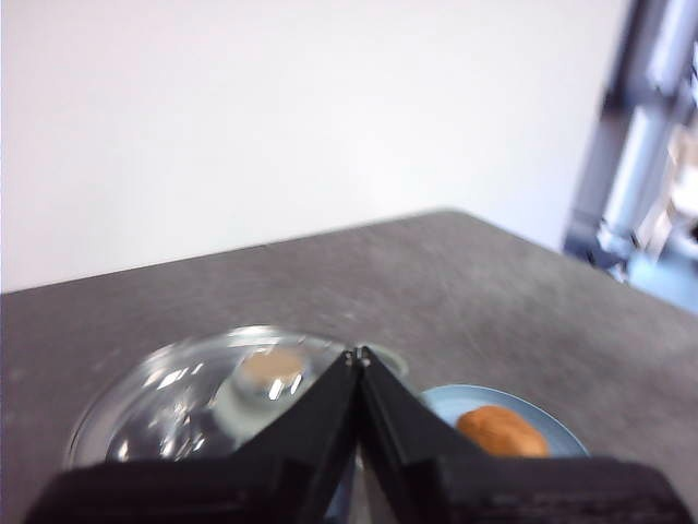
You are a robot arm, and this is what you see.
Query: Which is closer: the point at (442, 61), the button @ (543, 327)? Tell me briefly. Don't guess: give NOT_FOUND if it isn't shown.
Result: NOT_FOUND
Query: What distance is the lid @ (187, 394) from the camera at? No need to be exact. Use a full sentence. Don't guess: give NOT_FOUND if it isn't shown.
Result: The distance between the lens and the lid @ (187, 394) is 38 cm.
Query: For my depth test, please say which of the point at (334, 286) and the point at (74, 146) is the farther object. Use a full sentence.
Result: When the point at (334, 286) and the point at (74, 146) are compared by camera distance, the farther is the point at (334, 286).
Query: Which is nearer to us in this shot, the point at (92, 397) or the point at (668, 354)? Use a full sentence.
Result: Out of the point at (92, 397) and the point at (668, 354), closest to the camera is the point at (92, 397).
